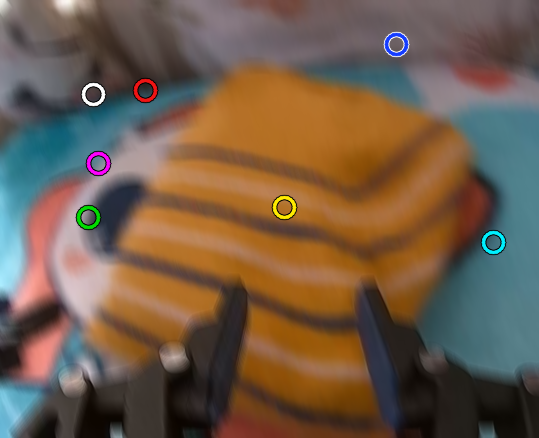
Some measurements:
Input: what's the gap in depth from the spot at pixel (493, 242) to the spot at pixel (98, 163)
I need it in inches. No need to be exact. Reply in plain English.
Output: My estimate is 9 in.
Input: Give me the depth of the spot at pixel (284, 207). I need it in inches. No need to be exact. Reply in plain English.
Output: I'd say 7 in.
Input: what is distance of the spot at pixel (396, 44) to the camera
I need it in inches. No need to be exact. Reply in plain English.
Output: I'd estimate 12 in.
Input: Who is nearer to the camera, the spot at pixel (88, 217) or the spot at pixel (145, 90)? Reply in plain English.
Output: The spot at pixel (88, 217) sits closer.
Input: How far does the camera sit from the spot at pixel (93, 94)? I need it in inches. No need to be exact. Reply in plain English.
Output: The spot at pixel (93, 94) sits about 19 in away.
